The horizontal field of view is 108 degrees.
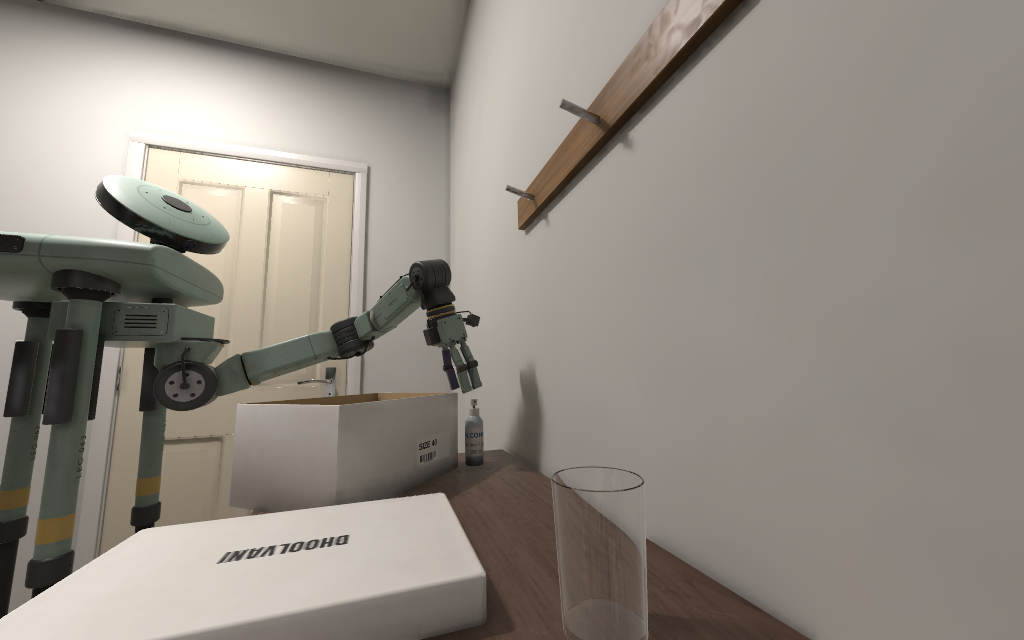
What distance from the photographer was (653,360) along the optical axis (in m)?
0.441

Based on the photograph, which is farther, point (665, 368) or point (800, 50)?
point (665, 368)

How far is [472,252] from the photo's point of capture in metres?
1.396

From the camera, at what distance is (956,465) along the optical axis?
0.677 ft

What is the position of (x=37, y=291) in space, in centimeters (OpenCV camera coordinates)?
(-97.7, -5.9, 77.5)

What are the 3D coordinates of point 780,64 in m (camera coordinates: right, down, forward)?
(0.218, -0.207, 0.305)

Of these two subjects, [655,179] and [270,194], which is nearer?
[655,179]

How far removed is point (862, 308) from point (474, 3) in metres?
1.767

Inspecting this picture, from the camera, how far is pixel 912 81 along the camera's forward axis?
0.746 feet

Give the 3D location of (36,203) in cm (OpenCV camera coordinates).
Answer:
(-178.2, -43.7, 141.1)

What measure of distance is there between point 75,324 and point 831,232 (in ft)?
3.714

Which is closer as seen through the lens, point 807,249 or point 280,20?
point 807,249

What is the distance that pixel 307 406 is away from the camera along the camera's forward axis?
1.794 ft

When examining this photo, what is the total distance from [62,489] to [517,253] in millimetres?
963

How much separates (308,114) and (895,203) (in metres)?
2.142

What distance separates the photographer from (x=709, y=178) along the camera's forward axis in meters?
0.370

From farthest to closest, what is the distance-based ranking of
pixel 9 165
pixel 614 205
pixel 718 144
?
pixel 9 165, pixel 614 205, pixel 718 144

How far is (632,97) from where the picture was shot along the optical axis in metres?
0.465

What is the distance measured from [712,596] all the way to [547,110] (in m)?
0.796

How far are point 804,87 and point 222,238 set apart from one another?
45.98 inches

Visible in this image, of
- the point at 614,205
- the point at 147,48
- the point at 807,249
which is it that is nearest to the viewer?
the point at 807,249

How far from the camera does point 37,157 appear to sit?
56.33 inches

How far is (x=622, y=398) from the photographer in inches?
19.56
